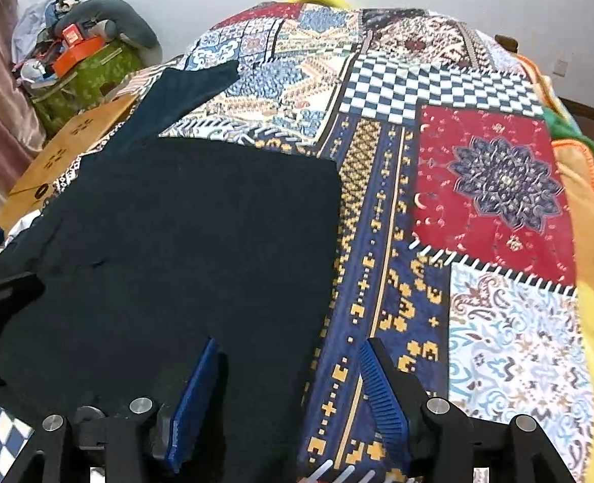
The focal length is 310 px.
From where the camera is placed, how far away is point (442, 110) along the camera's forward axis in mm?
312

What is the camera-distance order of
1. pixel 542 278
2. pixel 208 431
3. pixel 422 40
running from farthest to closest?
pixel 422 40, pixel 542 278, pixel 208 431

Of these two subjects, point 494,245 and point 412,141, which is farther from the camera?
point 412,141

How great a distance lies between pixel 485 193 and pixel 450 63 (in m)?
0.243

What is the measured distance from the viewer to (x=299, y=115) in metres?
0.321

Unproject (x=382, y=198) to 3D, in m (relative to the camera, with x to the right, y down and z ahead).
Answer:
(0.065, -0.034, 0.234)

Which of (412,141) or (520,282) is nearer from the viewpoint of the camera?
(520,282)

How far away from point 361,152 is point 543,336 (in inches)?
8.60

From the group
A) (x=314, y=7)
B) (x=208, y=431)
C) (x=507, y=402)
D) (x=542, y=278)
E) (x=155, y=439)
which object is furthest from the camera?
(x=314, y=7)

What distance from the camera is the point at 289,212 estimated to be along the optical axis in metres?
0.181

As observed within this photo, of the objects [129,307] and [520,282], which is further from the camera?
[520,282]

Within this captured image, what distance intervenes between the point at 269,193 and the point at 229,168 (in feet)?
0.127

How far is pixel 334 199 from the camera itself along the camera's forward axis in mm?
190

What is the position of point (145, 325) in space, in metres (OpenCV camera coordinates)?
(-0.073, 0.039, 0.135)

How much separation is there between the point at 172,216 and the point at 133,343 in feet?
0.272

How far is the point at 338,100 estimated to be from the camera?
33.2cm

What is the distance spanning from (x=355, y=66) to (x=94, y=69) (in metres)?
1.444

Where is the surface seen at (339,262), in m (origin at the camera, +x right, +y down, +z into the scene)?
(0.025, 0.012, 0.184)

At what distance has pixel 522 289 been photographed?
18.5 cm

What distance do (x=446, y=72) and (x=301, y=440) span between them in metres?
0.440

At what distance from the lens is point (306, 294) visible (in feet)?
0.482

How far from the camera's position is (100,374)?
0.117 metres

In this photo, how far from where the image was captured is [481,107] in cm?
29.9
